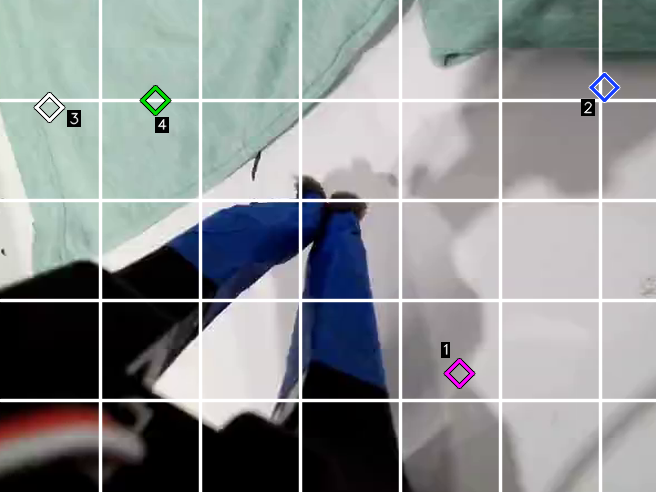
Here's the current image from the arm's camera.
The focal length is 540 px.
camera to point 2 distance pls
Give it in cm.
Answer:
16.7 cm.
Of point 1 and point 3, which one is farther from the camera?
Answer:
Point 3.
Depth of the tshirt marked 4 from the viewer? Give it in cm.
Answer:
24.2 cm.
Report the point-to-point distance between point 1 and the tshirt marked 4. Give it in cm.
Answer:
17.2 cm.
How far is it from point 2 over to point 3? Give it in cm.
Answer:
24.5 cm.
